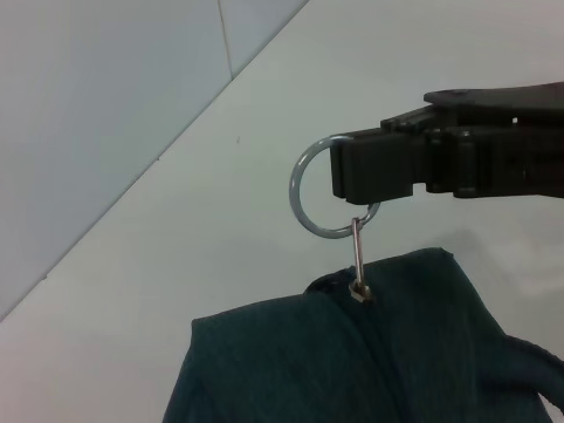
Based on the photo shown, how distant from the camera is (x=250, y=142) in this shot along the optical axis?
1.820 feet

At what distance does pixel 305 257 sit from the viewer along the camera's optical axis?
48.0 centimetres

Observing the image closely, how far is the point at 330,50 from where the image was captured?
2.041 feet

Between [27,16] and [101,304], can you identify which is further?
[101,304]

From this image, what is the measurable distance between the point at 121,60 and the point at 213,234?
13.5 centimetres

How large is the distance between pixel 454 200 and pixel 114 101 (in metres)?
0.24

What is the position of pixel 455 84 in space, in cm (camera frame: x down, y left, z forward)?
(-10.2, -13.9, 58.2)

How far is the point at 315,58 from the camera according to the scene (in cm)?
61.7

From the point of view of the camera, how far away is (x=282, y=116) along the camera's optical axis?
1.875 ft

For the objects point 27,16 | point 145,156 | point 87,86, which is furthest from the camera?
point 145,156

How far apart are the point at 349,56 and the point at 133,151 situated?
8.35 inches

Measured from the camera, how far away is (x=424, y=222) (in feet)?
1.62

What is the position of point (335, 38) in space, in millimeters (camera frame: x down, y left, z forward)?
(-154, -47, 634)

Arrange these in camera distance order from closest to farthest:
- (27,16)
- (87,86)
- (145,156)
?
(27,16), (87,86), (145,156)

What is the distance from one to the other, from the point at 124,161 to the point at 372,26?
26.6cm

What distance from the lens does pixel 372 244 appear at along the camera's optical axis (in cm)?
48.4

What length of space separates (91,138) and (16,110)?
0.07 metres

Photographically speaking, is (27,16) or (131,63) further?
(131,63)

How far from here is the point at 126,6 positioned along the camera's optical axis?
45.9 cm

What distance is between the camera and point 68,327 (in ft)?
1.49

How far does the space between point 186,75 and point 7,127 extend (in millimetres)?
172

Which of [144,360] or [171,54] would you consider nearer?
[144,360]

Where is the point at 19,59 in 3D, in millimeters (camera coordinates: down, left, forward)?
(-86, 149, 397)
